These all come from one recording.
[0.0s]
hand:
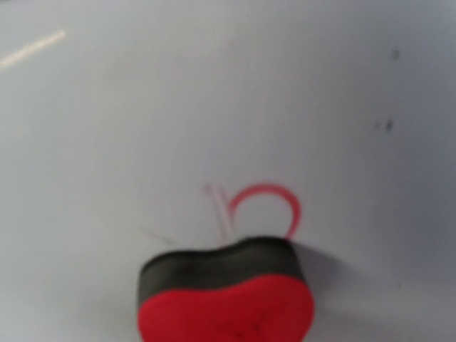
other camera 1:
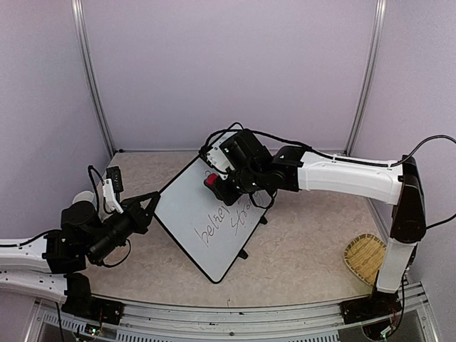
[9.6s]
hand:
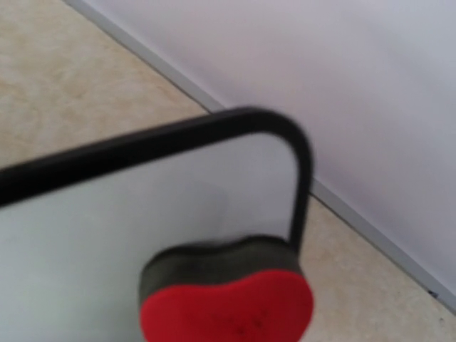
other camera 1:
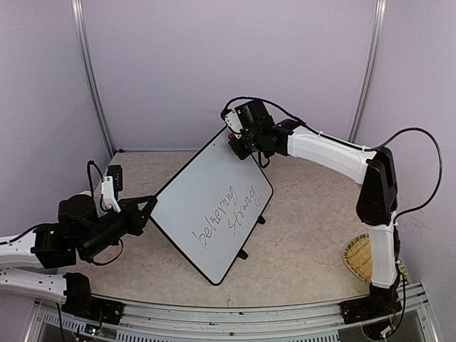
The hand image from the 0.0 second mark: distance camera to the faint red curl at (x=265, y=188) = 79 mm.
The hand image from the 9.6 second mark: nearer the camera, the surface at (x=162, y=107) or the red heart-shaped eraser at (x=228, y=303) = The red heart-shaped eraser at (x=228, y=303).
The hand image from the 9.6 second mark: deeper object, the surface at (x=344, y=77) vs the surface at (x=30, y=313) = The surface at (x=344, y=77).
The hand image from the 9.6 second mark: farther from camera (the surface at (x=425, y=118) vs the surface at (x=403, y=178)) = The surface at (x=403, y=178).
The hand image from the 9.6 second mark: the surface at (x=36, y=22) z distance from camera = 395 mm.
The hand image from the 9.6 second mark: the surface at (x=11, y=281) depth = 77 mm.
